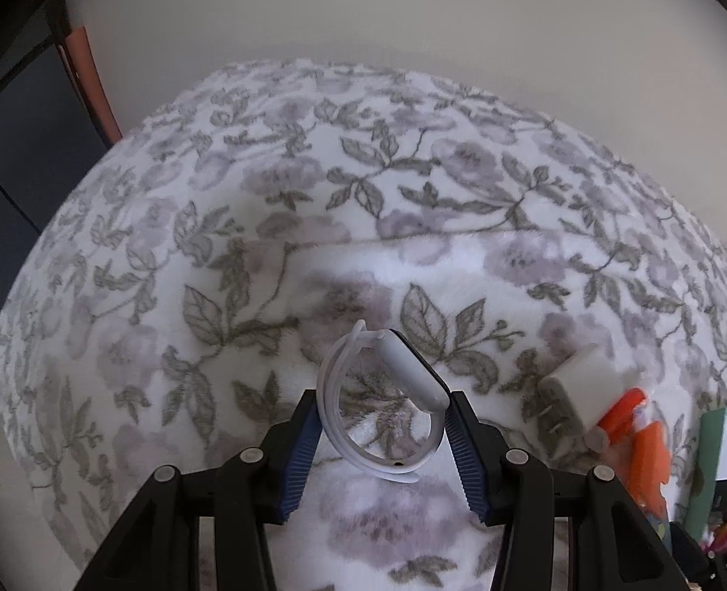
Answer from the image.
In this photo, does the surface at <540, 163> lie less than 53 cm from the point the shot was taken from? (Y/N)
Y
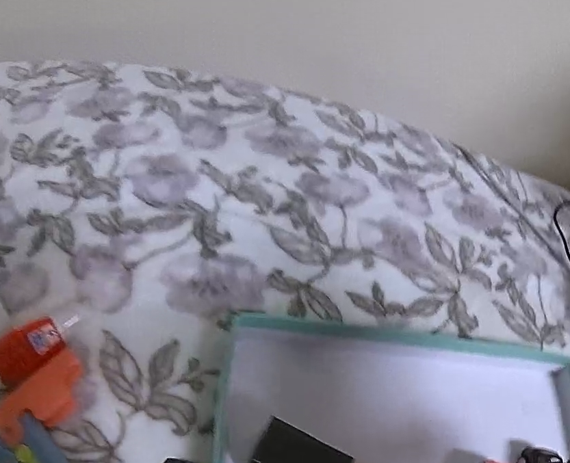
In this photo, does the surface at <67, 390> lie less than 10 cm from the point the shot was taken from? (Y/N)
N
